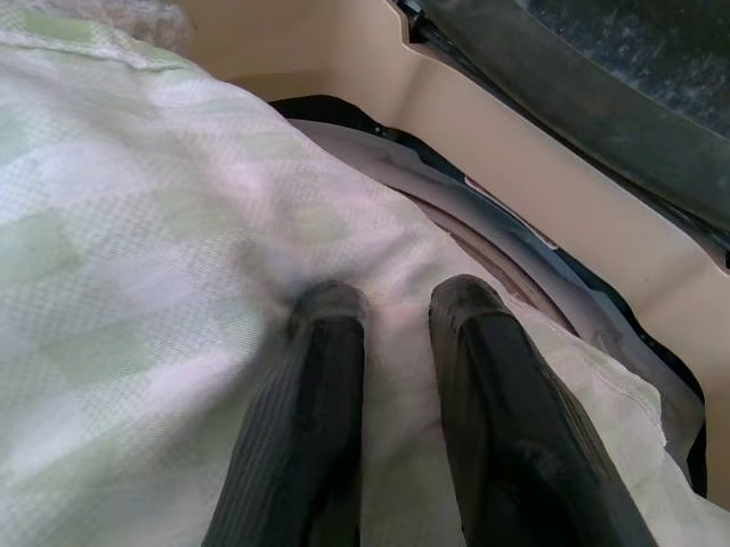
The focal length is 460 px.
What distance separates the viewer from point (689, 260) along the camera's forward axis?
0.336m

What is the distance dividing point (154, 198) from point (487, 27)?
1.133 ft

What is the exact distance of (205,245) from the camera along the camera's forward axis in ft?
0.255

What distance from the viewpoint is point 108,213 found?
2.86 inches

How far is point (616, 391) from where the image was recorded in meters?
0.121

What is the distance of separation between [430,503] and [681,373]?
384 millimetres

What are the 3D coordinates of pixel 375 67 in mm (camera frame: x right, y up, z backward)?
(9, 167, -382)

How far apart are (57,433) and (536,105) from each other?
0.365 m

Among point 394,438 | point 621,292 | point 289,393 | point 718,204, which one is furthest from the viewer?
point 621,292

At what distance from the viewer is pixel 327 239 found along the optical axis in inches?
3.99

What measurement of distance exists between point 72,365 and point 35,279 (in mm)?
14

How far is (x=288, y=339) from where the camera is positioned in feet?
0.257

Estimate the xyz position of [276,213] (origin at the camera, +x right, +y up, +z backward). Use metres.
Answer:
(-0.018, 0.012, -0.096)

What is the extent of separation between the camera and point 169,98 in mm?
102

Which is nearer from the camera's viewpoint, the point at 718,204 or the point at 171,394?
the point at 171,394

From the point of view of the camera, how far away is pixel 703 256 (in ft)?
1.078

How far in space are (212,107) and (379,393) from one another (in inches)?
2.87

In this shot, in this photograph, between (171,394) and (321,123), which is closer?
(171,394)

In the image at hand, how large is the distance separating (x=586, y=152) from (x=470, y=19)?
0.441 ft

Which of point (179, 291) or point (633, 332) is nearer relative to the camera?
point (179, 291)

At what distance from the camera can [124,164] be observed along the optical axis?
77mm

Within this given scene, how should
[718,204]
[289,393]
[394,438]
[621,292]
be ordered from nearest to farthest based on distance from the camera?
[289,393], [394,438], [718,204], [621,292]

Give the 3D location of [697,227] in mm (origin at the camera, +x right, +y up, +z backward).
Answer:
(239, 30, -331)
